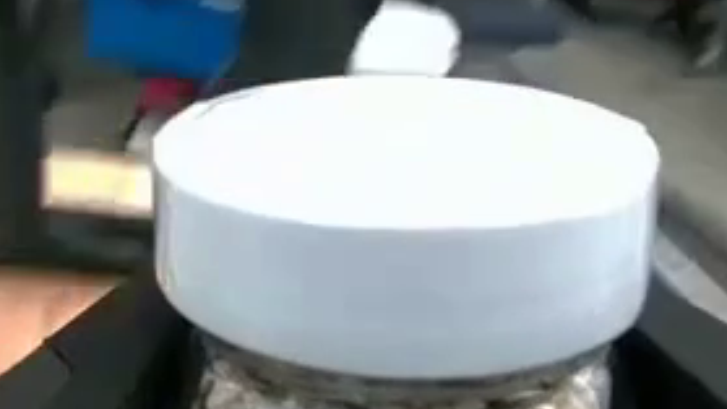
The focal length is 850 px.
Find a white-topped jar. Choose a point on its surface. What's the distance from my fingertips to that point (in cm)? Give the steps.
Where the fingertips would meet: at (388, 280), depth ≈ 10.9 cm
White-topped jar: at (410, 217), depth ≈ 6.2 cm
Ahead = object depth − fingertip depth = 6.2 − 10.9 = -4.7 cm
Right of the fingertips ≈ -0.3 cm
Down from the fingertips ≈ -1.3 cm
Distance = √(ahead² + right² + down²) = √((-4.7)² + (-0.3)² + (-1.3)²) = 4.9 cm
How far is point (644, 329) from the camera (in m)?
0.08
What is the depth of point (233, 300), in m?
0.07
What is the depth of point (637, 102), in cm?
349.6
